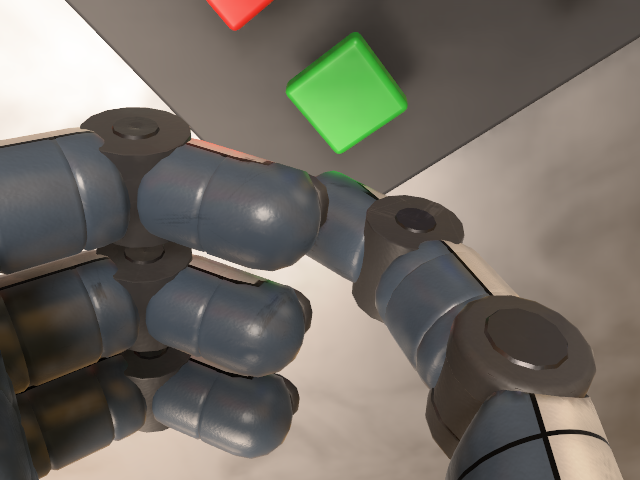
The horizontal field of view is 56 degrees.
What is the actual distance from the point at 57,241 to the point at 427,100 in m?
0.132

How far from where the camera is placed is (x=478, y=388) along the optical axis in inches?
3.43

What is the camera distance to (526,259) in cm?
24.8

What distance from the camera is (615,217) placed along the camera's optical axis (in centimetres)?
23.4

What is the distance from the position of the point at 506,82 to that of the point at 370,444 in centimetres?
21.8

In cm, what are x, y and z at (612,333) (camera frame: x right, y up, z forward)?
(13.2, -4.2, 27.0)

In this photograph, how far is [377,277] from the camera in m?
0.116

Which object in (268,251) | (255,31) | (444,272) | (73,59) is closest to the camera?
(268,251)

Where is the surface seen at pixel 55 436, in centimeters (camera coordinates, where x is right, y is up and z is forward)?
(-4.5, -3.3, 10.2)

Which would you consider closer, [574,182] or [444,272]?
[444,272]

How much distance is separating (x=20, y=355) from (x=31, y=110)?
0.520ft

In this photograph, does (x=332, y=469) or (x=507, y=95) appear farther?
(x=332, y=469)

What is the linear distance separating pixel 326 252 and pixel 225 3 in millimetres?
76

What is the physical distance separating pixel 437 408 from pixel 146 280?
52 millimetres

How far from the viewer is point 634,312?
0.860ft

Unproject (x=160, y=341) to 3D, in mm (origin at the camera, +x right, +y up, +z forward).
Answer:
(-27, -17, 102)

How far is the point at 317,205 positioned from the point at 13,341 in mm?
48

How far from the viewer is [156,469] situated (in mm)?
350

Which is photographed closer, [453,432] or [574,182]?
[453,432]

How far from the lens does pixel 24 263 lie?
0.080 m

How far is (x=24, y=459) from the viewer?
0.171ft

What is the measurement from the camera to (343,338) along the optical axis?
28.0 cm

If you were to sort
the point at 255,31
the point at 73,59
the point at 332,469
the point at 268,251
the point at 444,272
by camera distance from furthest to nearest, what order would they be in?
the point at 332,469
the point at 73,59
the point at 255,31
the point at 444,272
the point at 268,251
